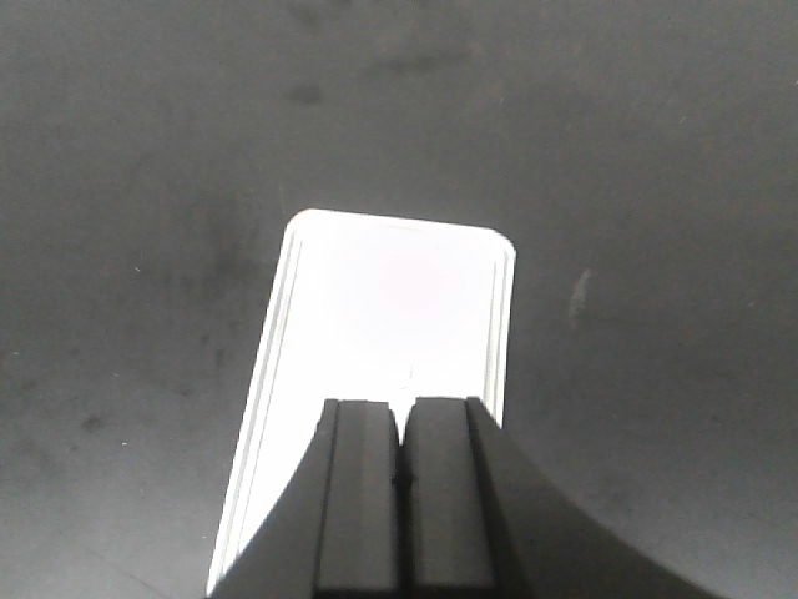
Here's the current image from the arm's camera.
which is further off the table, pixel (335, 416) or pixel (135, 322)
Pixel (335, 416) is higher.
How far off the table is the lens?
The camera is at 37.2 cm.
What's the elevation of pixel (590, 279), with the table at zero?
Its height is 0.0 cm.
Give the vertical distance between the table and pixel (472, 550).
It's 28.8 cm up.
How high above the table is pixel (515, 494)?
Its height is 28.8 cm.
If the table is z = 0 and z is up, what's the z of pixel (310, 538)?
Its height is 29.2 cm.
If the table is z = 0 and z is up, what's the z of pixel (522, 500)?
Its height is 28.9 cm.
